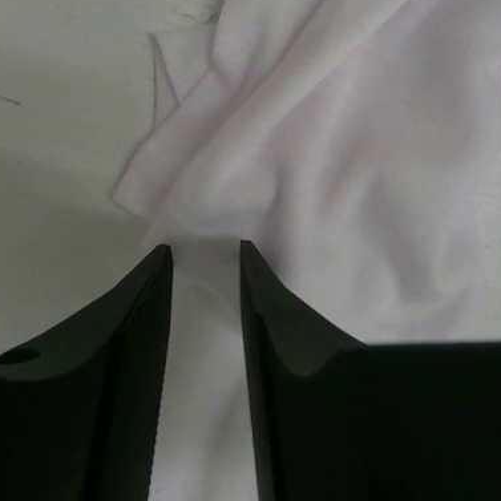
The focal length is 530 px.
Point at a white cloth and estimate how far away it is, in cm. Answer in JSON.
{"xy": [330, 134], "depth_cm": 15.0}
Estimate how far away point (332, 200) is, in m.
0.15
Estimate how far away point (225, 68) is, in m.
0.16
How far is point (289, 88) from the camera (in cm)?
14.7
